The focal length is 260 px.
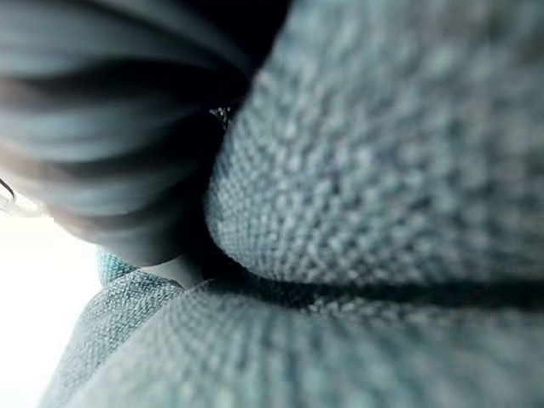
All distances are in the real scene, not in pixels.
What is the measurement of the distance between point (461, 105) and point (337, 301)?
0.040 m

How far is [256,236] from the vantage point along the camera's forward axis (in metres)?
0.064

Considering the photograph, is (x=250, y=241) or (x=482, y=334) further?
(x=250, y=241)

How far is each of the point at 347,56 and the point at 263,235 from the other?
3.9 cm

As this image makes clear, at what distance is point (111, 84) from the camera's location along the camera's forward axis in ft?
0.134

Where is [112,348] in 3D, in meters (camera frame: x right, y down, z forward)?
(-0.052, 0.047, 0.081)

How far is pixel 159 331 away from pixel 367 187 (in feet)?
0.206

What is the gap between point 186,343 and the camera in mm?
56

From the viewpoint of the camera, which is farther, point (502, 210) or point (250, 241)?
point (250, 241)

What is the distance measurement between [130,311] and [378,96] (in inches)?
3.86

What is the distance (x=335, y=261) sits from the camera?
52 millimetres

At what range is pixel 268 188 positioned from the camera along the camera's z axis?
2.25 inches

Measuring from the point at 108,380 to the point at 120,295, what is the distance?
39mm

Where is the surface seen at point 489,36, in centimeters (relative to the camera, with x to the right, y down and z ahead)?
(2.6, -2.0, 3.1)

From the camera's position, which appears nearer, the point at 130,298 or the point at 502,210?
the point at 502,210

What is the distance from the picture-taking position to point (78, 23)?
3.5 cm

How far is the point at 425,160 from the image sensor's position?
0.127ft

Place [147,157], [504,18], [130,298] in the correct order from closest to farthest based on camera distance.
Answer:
1. [504,18]
2. [147,157]
3. [130,298]

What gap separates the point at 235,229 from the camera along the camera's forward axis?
6.8cm

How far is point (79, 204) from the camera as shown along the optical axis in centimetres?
6.3

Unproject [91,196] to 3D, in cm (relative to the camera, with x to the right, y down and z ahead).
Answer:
(-4.3, -0.2, 6.1)

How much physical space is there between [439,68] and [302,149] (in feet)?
0.076

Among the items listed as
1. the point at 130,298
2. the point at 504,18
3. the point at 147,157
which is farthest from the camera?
the point at 130,298
